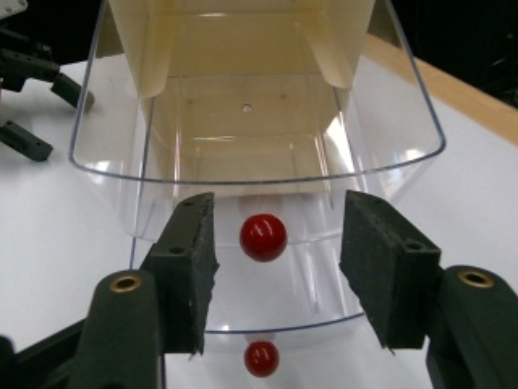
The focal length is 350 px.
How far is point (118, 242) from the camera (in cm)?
25.8
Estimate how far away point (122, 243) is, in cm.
25.6
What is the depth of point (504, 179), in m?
0.30
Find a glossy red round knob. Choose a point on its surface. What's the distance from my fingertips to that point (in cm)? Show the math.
Where the fingertips would meet: pixel (277, 221), depth ≈ 11.2 cm
Glossy red round knob: pixel (261, 355), depth ≈ 16.5 cm
Forward = object depth - fingertip depth = 16.5 - 11.2 = 5.3 cm
Right of the fingertips ≈ -0.3 cm
Down from the fingertips ≈ 6.7 cm
Total distance = √(forward² + right² + down²) = √(5.3² + (-0.3)² + 6.7²) = 8.5 cm
